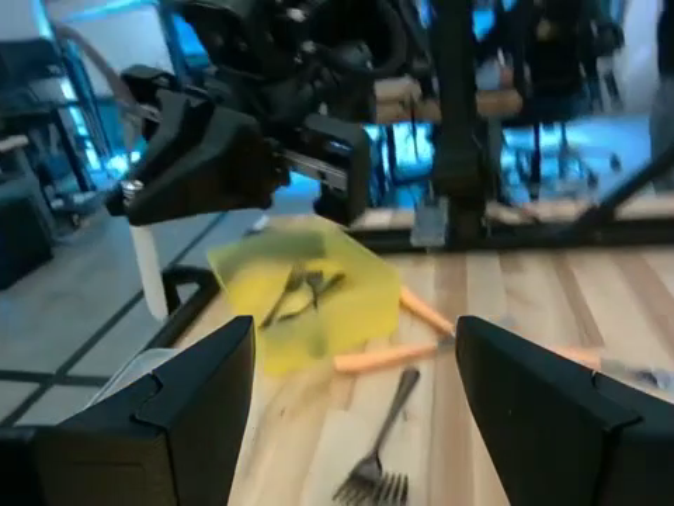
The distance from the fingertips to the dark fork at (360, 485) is 295 millimetres.
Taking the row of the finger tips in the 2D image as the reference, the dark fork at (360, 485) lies below it.
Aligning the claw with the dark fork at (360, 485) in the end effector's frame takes 26 millimetres right and 234 millimetres down.
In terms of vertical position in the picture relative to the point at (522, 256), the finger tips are further down.
